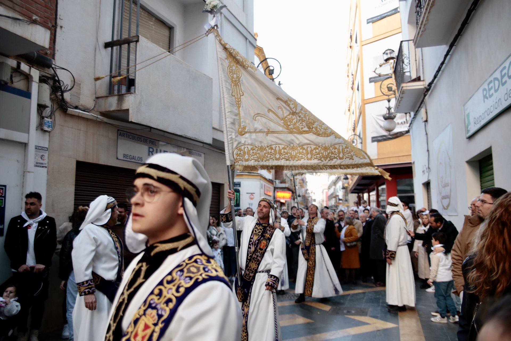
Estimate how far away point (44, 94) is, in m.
6.000
